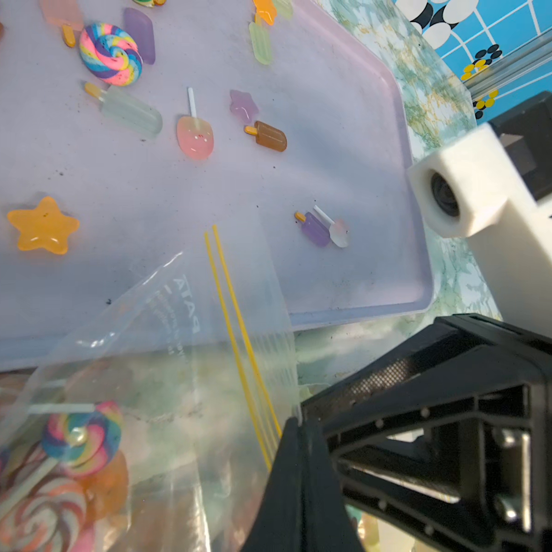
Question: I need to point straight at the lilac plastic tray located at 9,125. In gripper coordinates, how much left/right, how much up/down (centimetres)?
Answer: Go 11.9 centimetres to the left and 7.7 centimetres up.

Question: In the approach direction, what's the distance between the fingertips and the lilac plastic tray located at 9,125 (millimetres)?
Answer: 76 millimetres in the pointing direction.

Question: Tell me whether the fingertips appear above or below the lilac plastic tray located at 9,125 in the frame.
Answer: The fingertips appear below the lilac plastic tray located at 9,125 in the frame.

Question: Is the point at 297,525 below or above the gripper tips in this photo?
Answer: The point at 297,525 appears below the gripper tips in the photo.

